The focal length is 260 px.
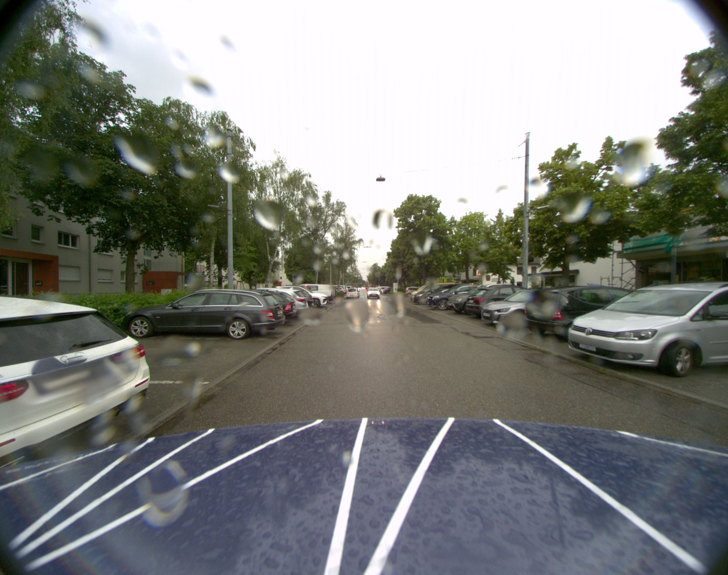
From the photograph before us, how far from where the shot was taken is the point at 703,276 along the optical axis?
1681 centimetres

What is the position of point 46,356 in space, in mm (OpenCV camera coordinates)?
(-2765, 572, 2217)

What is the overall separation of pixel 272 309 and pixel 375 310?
981 cm

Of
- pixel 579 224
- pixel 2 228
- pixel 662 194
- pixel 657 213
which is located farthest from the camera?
pixel 579 224

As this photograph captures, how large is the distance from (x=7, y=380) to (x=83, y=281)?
29241mm

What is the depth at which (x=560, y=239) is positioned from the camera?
16468 millimetres

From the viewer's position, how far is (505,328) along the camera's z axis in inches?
406

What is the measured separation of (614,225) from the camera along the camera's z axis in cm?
1657

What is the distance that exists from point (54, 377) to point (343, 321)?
10.6m

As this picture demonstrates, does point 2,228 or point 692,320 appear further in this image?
point 2,228

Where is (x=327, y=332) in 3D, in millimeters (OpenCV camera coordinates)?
(-1446, 1589, 9749)

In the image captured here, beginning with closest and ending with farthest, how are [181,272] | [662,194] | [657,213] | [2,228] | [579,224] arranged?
[2,228] < [662,194] < [657,213] < [579,224] < [181,272]

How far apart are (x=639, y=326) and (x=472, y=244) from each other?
3049 centimetres

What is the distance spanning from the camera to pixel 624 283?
77.2 feet

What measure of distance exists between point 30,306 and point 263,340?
17.1 ft

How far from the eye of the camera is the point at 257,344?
7.58 metres

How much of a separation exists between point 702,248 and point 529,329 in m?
15.7

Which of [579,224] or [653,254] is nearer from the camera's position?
[579,224]

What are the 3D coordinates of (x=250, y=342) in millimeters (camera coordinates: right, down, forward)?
(-3483, 1589, 7714)

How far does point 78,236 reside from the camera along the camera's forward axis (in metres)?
21.5

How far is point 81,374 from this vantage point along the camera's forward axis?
2321 mm

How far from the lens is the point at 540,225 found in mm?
16415

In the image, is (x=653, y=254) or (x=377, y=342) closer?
(x=377, y=342)
